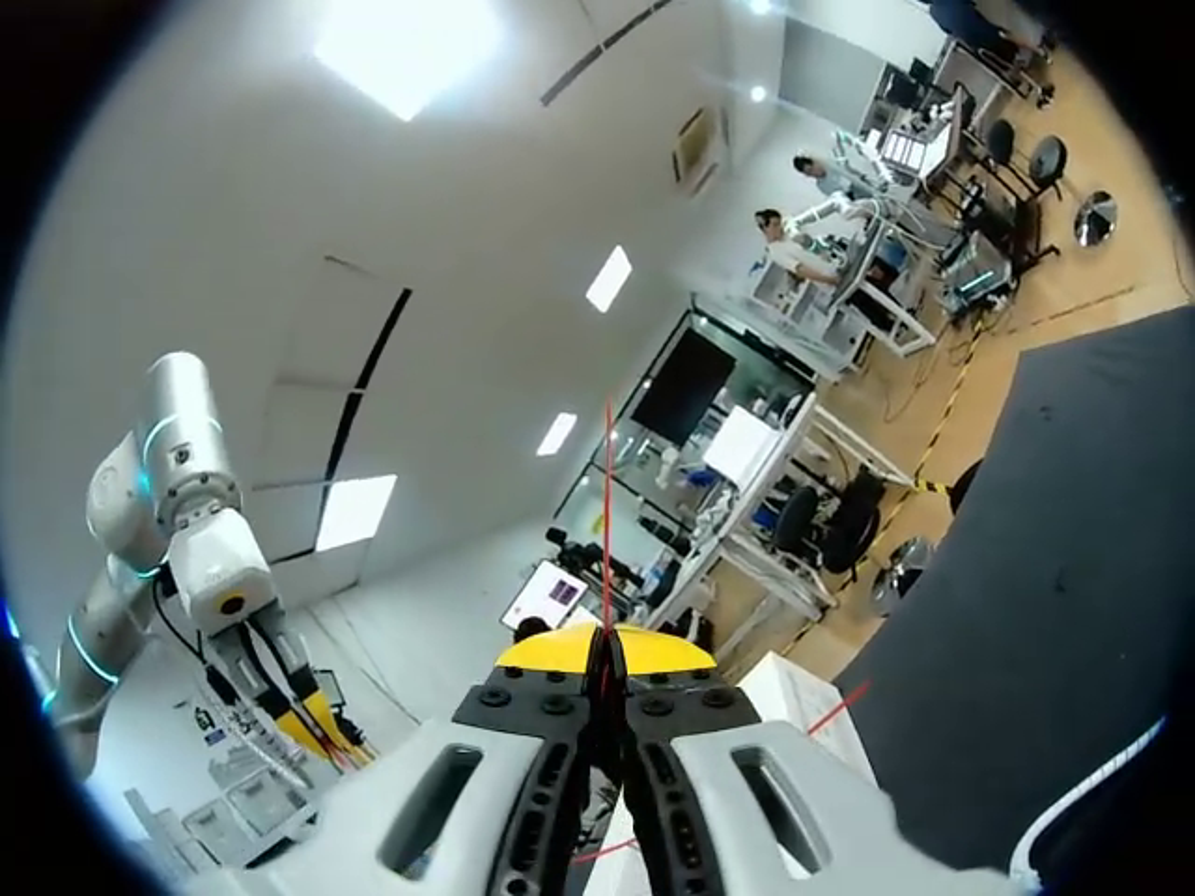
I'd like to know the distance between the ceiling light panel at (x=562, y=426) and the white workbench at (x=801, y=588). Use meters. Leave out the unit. 3.709
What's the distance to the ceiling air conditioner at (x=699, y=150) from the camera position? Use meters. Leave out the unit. 3.061
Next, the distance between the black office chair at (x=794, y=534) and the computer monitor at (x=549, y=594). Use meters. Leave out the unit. 1.620
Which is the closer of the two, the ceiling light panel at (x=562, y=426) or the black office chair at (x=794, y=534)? black office chair
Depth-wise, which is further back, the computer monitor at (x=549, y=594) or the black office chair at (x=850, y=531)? computer monitor
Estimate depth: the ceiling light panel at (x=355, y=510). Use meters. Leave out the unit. 2.292
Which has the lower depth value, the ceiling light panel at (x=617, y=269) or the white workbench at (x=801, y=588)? white workbench
